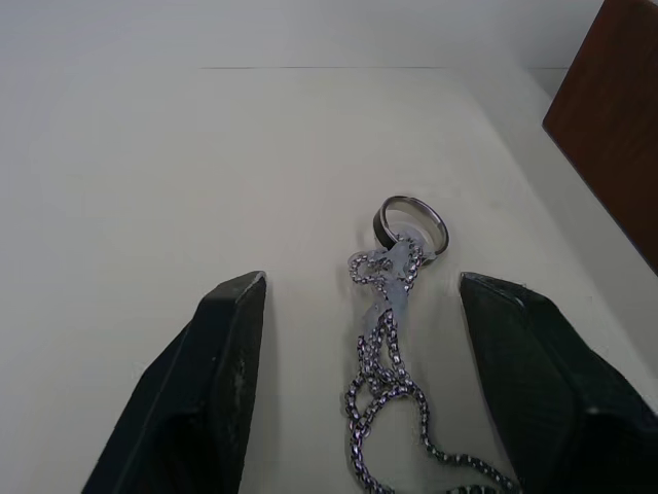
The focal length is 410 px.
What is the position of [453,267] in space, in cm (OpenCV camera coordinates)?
(3.6, 0.6, 11.5)

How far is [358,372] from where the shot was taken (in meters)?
0.094

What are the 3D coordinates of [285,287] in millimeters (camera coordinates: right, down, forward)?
(-12, 11, 109)

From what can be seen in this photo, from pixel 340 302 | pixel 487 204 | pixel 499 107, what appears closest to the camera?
pixel 340 302

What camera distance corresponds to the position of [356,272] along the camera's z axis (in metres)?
0.106

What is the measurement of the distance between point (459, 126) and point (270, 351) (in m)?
0.122

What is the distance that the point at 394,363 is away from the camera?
94mm

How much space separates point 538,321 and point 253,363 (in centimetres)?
5.6

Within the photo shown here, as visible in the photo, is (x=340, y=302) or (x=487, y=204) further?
(x=487, y=204)

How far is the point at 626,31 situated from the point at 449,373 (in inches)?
4.56

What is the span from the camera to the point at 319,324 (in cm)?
10.2

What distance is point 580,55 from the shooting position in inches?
5.50

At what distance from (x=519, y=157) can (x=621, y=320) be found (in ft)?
0.235

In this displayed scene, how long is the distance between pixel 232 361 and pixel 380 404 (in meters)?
0.039

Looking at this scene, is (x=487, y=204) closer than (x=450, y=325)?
No

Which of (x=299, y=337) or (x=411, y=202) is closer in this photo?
(x=299, y=337)

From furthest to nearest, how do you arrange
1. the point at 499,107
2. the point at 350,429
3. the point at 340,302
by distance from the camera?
the point at 499,107 > the point at 340,302 > the point at 350,429

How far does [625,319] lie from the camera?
0.107 metres

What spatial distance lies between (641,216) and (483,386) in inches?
3.01

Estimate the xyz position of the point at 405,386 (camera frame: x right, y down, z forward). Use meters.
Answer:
(0.017, 0.031, 0.090)

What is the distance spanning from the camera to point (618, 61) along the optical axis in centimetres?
12.5

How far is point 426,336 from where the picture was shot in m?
0.101

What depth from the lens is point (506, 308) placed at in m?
0.075
